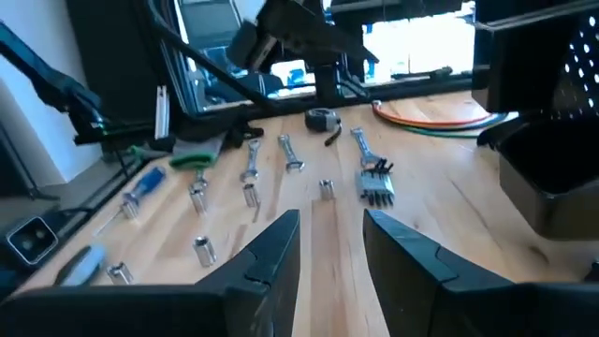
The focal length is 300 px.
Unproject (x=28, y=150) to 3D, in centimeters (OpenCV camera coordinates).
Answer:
(-218.4, -16.3, 236.5)

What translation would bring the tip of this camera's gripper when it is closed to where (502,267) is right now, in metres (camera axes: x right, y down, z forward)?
(0.159, 0.064, 0.148)

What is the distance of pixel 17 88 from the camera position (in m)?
2.194

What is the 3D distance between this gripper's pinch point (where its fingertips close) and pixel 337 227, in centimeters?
23.2

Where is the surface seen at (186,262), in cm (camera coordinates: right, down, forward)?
(-12.6, 9.8, 32.3)

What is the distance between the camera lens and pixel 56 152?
2.445 metres

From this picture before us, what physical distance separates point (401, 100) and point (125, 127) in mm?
687

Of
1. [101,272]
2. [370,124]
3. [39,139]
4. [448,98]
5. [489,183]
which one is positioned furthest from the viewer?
[39,139]

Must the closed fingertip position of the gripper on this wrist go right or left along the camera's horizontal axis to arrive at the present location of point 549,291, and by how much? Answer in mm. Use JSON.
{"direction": "right", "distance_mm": 18}

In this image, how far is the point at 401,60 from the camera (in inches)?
35.83

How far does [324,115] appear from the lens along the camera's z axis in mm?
571

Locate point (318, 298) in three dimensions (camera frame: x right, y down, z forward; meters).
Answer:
(0.012, 0.109, 0.259)

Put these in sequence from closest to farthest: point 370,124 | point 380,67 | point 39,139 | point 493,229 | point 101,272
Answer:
point 493,229
point 101,272
point 370,124
point 380,67
point 39,139

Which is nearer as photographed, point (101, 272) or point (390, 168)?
point (101, 272)

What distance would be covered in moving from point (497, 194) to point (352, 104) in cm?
41.3

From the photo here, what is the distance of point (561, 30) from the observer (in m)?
0.297

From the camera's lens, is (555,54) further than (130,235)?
No

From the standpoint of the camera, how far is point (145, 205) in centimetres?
44.1

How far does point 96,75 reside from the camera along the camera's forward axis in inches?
80.54

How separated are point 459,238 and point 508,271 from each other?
1.99 inches

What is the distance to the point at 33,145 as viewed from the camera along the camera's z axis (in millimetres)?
2350

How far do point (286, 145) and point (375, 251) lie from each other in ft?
1.507

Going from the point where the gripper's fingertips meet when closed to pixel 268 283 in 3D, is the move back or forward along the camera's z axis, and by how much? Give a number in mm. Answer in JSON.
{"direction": "back", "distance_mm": 51}

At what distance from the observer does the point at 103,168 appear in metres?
2.698

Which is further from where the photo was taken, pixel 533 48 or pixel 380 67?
pixel 380 67

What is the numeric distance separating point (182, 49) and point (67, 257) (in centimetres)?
47.0

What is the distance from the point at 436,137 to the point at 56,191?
2967 millimetres
